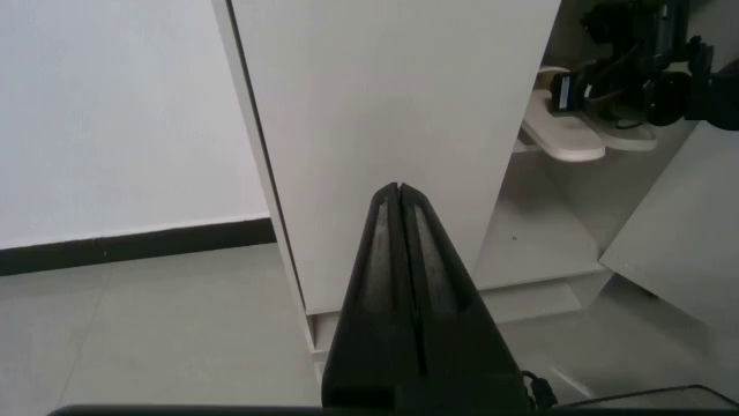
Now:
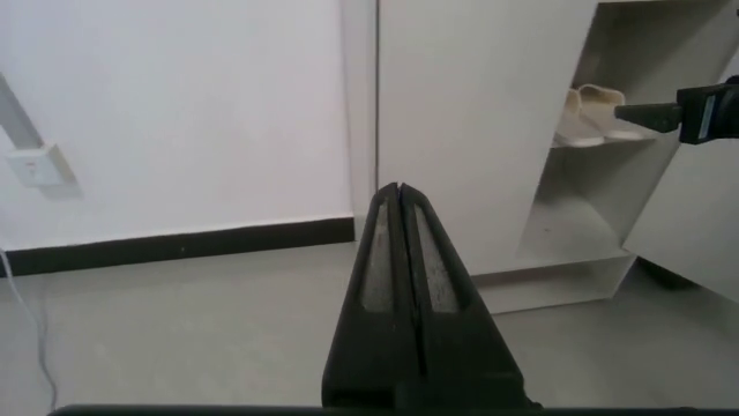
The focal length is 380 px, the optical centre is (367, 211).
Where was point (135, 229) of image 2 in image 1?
[38, 232]
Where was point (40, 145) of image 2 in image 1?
out of view
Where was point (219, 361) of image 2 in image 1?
[132, 390]
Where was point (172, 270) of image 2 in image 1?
[91, 277]
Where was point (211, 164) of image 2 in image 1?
[111, 159]
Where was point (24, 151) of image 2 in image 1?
out of view
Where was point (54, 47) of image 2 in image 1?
out of view
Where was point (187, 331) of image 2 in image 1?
[100, 352]
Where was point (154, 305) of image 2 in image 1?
[65, 320]
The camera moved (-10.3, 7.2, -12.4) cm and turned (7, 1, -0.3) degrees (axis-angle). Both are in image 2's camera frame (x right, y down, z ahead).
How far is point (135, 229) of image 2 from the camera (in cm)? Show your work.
Same point in image 1: (38, 232)
Lens distortion: small
Without the rotation = (38, 232) rotated by (-7, -1, 0.3) degrees = (21, 278)
Shift in x = 21 - 135 = -114 px
Pixels from centre = 21 - 367 = -346 px
Depth = (focal length * move right - pixels from centre * move ahead) / shift = (380 * (-10.3) - (-346) * (-12.4)) / (-114) = (-3914 - 4290.4) / (-114) = -8204.4 / (-114) = 72.0 cm
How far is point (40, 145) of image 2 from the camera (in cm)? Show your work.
Same point in image 1: out of view, so can't triangulate
Depth by eye ~ 59.7 cm
